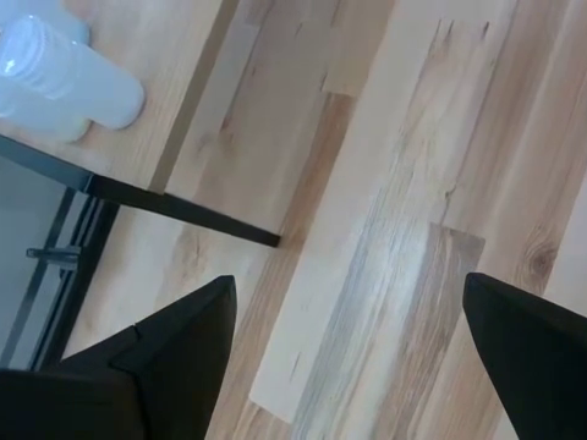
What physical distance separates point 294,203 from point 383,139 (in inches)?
3.64

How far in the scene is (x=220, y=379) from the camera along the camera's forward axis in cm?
9.4

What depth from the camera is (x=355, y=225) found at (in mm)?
317

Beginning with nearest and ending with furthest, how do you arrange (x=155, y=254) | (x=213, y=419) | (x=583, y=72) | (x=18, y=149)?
(x=18, y=149) → (x=583, y=72) → (x=213, y=419) → (x=155, y=254)

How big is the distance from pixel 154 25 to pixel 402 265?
0.756 feet

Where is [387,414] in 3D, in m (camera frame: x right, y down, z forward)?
(0.067, 0.141, 0.279)

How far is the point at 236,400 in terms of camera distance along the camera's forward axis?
1.104 feet

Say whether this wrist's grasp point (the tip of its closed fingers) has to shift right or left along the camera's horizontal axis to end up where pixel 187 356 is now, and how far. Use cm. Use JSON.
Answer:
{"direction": "left", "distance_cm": 3.6}

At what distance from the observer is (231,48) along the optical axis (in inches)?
16.27

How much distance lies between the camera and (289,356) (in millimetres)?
322

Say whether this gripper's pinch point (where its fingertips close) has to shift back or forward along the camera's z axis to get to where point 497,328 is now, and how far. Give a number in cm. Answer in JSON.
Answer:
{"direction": "back", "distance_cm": 2.2}

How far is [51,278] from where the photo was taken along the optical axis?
460 millimetres

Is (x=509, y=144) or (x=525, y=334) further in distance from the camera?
(x=509, y=144)

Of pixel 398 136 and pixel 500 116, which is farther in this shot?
pixel 398 136

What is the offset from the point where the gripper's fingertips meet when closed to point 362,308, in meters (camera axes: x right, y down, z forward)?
(0.038, 0.048, 0.193)

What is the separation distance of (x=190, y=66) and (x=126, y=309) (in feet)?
0.928

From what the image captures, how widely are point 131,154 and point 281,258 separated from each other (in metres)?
0.156

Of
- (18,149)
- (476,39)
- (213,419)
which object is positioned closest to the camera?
(18,149)

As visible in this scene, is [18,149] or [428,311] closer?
[18,149]

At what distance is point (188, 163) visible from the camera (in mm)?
410

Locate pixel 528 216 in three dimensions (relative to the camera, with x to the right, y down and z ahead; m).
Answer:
(0.161, -0.002, 0.262)

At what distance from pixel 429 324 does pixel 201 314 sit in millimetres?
235

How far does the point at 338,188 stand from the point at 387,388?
0.520ft

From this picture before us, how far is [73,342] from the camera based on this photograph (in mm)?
437

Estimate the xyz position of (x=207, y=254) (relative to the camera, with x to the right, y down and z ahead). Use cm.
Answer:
(-8.1, 3.3, 37.8)

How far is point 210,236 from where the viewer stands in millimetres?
380

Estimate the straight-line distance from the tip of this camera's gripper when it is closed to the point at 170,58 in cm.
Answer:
18.6
